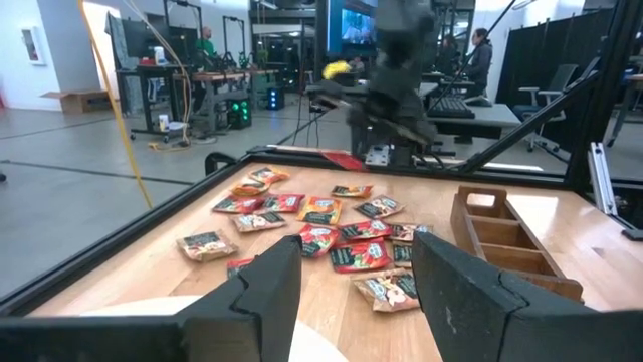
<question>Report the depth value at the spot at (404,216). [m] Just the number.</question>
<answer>0.55</answer>
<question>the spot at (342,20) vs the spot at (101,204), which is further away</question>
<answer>spot at (101,204)</answer>
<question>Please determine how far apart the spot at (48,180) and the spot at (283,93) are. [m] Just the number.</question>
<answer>3.61</answer>
